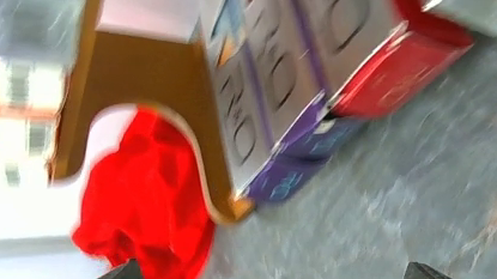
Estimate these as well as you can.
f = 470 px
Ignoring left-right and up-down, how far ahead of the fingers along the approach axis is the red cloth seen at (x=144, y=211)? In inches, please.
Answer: 10.5 in
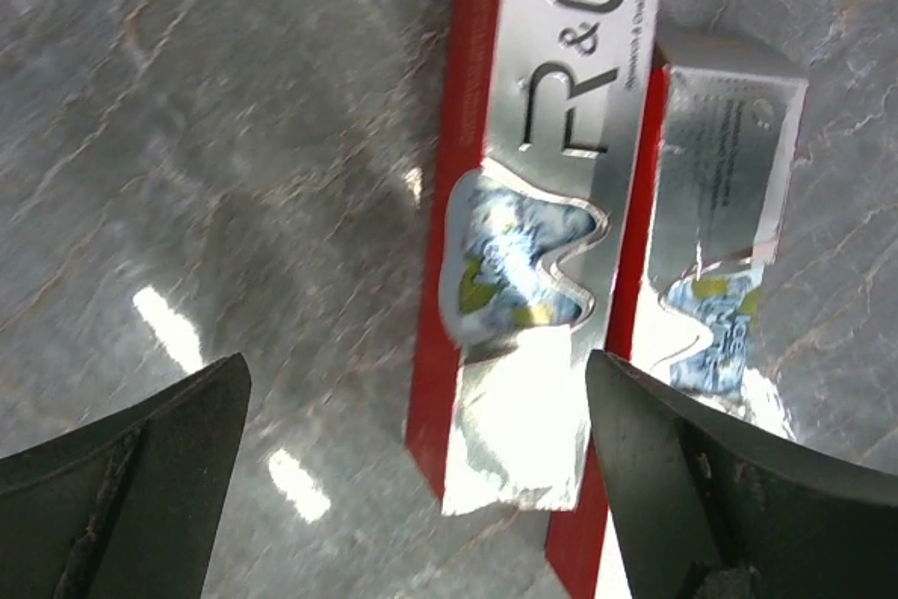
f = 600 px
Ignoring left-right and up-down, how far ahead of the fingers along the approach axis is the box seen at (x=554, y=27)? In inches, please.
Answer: 2.8 in
